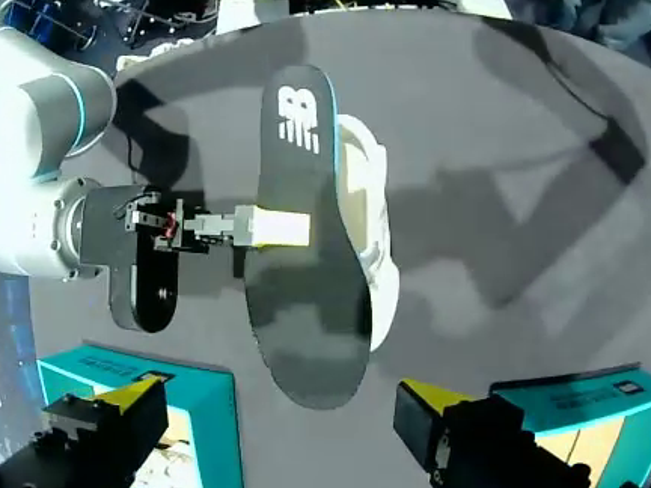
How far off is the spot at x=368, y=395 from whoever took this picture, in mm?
429 mm
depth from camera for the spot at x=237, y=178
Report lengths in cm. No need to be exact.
47 cm
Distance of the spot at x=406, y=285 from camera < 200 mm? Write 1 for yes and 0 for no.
0
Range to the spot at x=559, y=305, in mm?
388 mm
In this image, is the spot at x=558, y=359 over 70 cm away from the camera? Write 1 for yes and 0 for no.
0
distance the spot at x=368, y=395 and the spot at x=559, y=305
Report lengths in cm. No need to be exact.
33 cm
